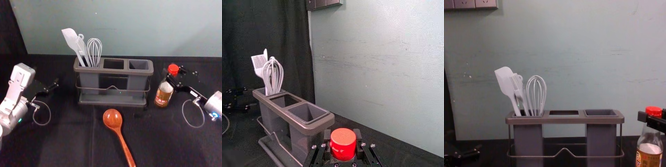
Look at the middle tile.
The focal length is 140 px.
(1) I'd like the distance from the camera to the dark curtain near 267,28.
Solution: around 801 mm
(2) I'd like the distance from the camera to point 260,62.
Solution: around 319 mm
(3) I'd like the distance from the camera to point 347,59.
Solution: around 797 mm
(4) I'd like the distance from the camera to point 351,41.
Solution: around 753 mm
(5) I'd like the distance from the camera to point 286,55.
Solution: around 910 mm
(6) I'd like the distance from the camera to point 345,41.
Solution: around 774 mm
